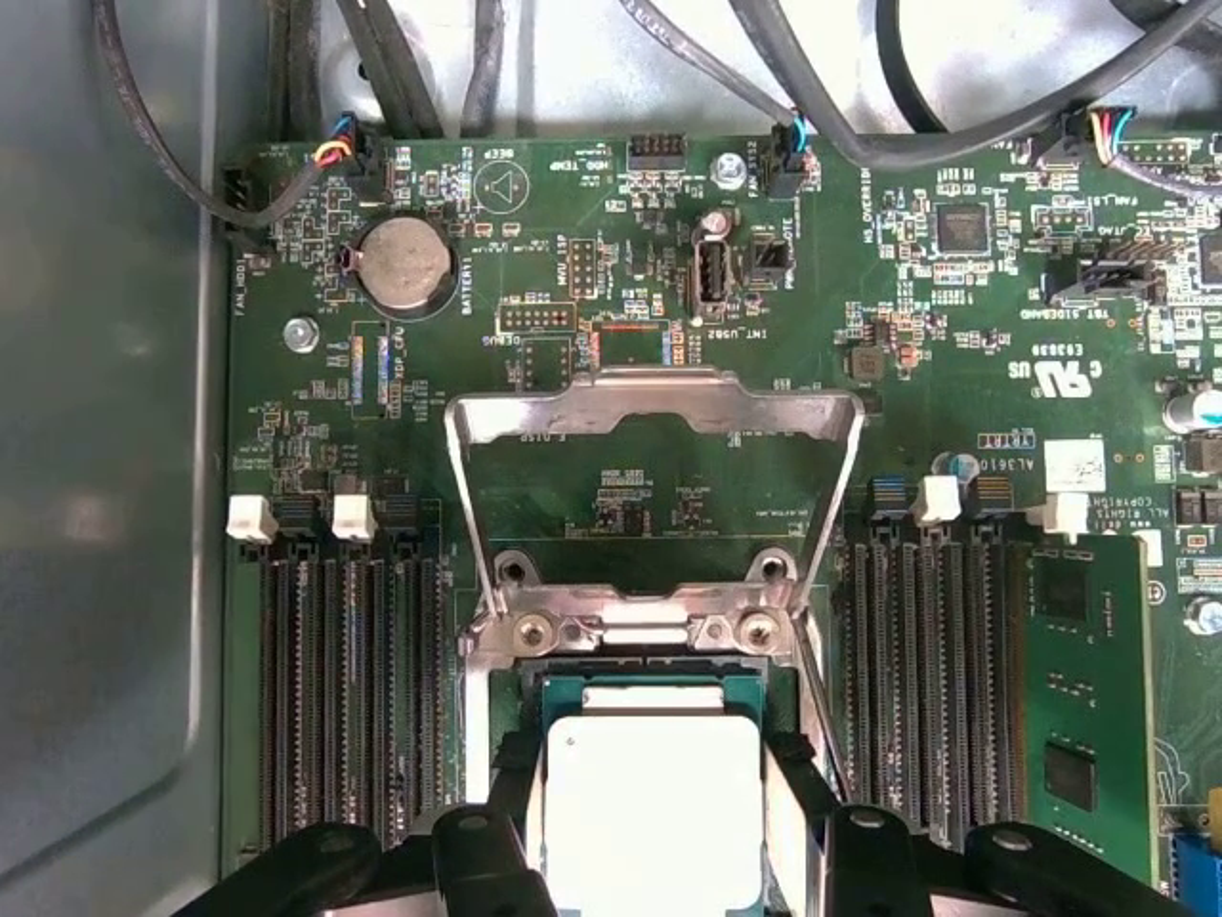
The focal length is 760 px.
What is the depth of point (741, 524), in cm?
16.3
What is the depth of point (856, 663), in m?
0.159
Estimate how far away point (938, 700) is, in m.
0.158
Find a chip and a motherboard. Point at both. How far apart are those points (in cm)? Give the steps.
Chip: pixel (961, 224), depth: about 16.6 cm
Motherboard: pixel (1016, 306), depth: about 16.6 cm
Gap in the image plane: about 2.2 cm
Depth gap = 16.6 - 16.6 = 0.0 cm
Total distance = sqrt(gap in the image plane^2 + depth gap^2) = sqrt(2.2^2 + 0.0^2) = 2.2 cm
